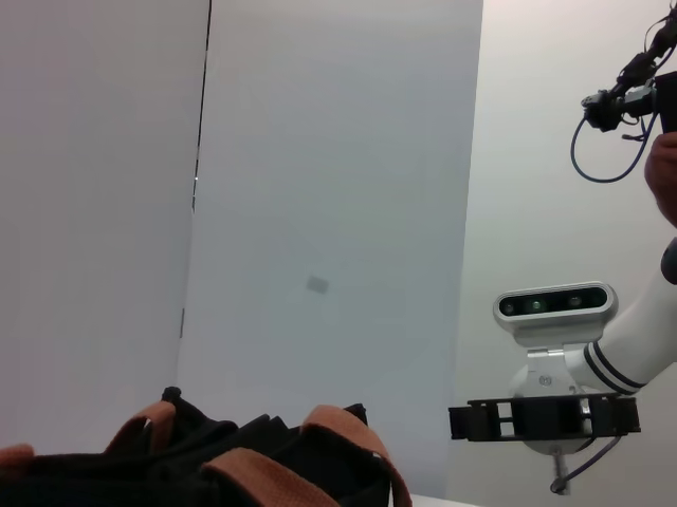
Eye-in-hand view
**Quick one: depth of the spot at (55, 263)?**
0.68 m

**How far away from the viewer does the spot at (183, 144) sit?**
0.93 m

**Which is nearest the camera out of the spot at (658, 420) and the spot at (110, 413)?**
The spot at (110, 413)

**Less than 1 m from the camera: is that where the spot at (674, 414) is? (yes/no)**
No

